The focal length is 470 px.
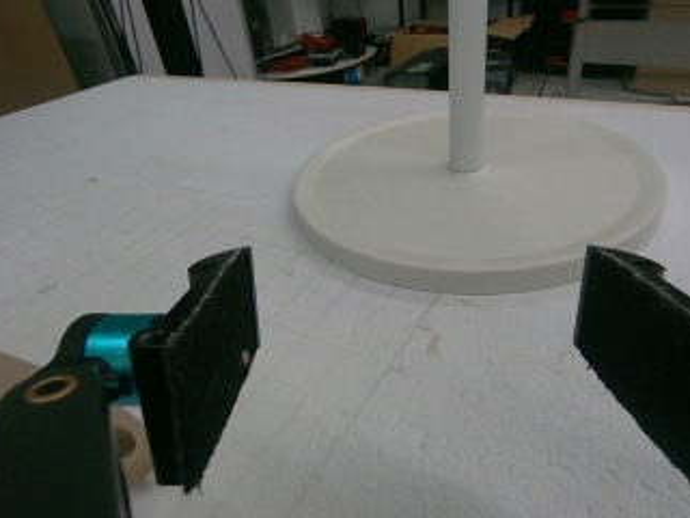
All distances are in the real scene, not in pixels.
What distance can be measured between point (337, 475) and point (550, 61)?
2861 millimetres

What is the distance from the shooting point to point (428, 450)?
143 millimetres

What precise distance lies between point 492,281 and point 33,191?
34.7 centimetres

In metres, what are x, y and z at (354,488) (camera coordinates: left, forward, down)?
(-0.003, 0.137, 0.067)

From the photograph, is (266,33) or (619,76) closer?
(619,76)

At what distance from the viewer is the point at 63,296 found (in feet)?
0.788

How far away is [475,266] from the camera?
7.67 inches

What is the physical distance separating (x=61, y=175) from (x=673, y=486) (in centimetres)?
42.7

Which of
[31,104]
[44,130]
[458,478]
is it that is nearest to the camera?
[458,478]

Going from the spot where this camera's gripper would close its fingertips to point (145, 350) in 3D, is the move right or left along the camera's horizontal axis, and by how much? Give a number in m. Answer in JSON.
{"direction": "left", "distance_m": 0.042}

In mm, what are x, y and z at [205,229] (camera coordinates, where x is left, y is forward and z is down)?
(80, 277, -17)

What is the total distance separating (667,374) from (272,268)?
0.185 m

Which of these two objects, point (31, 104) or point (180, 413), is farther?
point (31, 104)

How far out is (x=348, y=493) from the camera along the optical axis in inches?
5.37

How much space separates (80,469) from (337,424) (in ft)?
0.373

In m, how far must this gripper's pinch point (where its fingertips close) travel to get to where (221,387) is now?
0.049

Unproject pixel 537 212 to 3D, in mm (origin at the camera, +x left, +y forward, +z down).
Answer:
(-94, 223, -23)

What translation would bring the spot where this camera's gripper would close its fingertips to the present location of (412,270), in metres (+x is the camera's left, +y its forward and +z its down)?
(-0.015, 0.091, -0.001)

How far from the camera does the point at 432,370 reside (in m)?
0.168

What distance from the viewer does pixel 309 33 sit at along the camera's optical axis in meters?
2.838

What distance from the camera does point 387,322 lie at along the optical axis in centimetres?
19.2

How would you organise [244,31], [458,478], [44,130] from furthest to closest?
[244,31], [44,130], [458,478]

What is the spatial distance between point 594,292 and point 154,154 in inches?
14.89

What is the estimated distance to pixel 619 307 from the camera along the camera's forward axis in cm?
8.4

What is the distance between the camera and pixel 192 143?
1.320 feet

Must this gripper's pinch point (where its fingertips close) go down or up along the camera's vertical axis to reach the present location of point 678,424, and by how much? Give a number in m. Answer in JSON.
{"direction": "down", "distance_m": 0.019}

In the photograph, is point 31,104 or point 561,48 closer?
point 31,104
